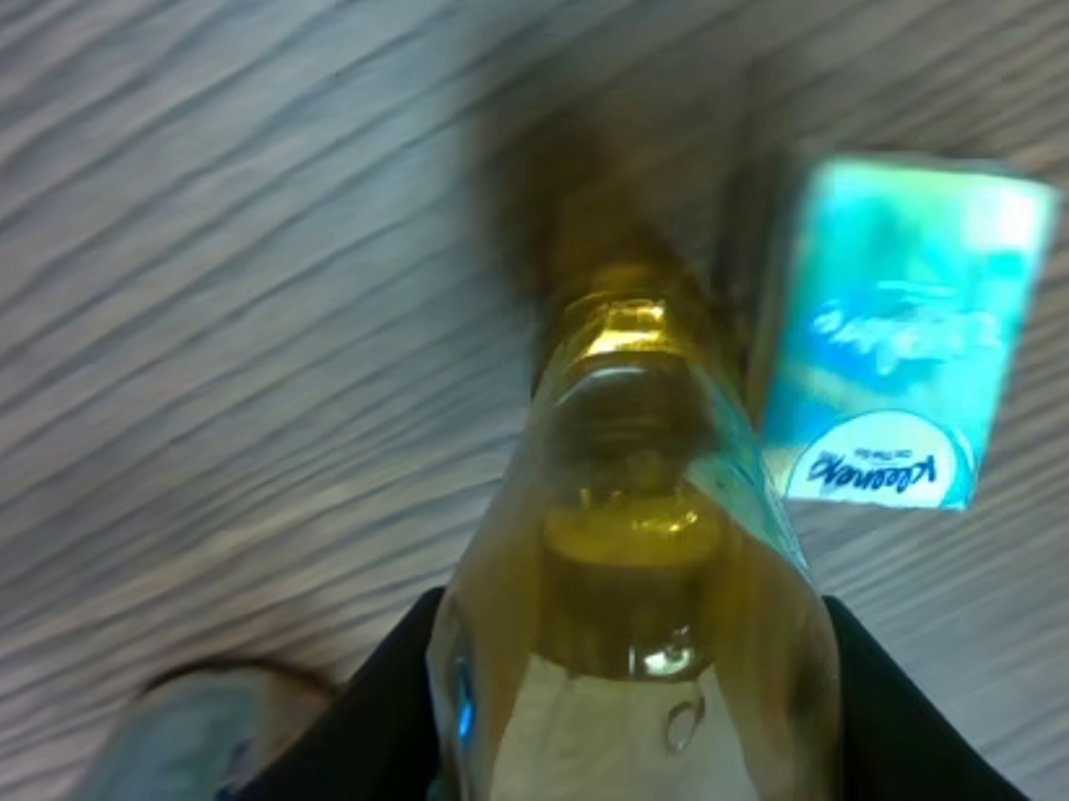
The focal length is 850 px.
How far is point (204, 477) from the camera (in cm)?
19.5
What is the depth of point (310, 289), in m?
0.183
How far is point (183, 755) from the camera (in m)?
0.182
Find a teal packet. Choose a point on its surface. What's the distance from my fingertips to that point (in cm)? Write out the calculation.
Where the fingertips would meet: pixel (658, 638), depth ≈ 9.5 cm
Teal packet: pixel (896, 297), depth ≈ 16.9 cm
Ahead = object depth − fingertip depth = 16.9 − 9.5 = 7.4 cm
Right of the fingertips ≈ 4.7 cm
Down from the fingertips ≈ -4.1 cm
Straight-line distance = √(ahead² + right² + down²) = √(7.4² + 4.7² + (-4.1)²) = 9.7 cm
